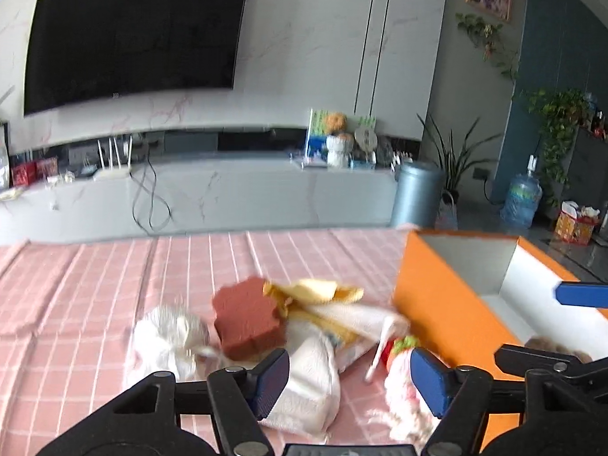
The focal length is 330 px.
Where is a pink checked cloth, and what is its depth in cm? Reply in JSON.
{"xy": [69, 305], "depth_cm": 34.6}
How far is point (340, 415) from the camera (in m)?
0.293
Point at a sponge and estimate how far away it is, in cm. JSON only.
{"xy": [248, 323], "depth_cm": 31.4}
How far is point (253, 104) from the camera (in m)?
1.492
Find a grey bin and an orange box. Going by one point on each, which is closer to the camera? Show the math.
Grey bin: at (419, 189), depth ~ 157.0 cm
Orange box: at (471, 293), depth ~ 28.4 cm
Compare the depths: 28.4 < 157.0
Answer: orange box
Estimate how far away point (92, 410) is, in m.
0.233
